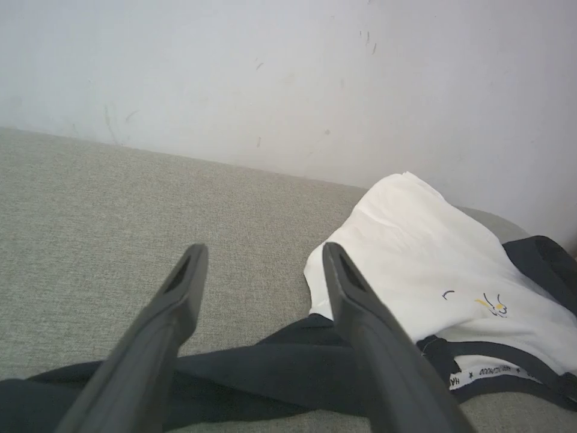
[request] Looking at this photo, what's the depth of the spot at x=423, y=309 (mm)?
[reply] 268 mm, roughly.
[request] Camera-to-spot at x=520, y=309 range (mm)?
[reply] 321 mm, roughly.
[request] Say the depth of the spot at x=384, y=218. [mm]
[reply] That's 380 mm.
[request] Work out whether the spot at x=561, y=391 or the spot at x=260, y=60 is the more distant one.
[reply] That's the spot at x=260, y=60.
